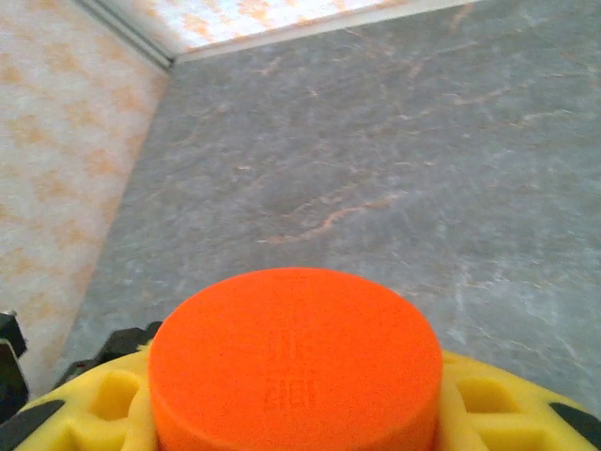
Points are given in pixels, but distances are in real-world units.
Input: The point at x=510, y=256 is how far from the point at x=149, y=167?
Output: 58.6 centimeters
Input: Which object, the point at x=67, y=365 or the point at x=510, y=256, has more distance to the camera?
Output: The point at x=67, y=365
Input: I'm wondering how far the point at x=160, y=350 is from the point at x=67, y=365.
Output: 68.7 centimeters
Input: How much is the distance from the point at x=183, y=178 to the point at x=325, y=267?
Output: 31.3 centimeters
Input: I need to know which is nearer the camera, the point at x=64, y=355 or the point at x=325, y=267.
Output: The point at x=325, y=267
